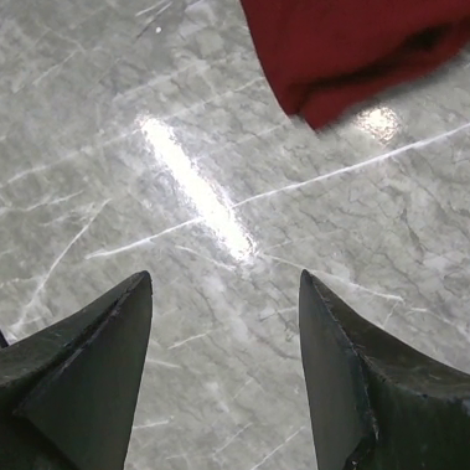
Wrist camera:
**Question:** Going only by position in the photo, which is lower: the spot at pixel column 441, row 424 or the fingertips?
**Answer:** the spot at pixel column 441, row 424

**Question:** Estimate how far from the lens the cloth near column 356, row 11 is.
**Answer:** 281 mm

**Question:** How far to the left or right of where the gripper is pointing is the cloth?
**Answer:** right 71 mm

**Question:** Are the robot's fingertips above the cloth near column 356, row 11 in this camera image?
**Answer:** no

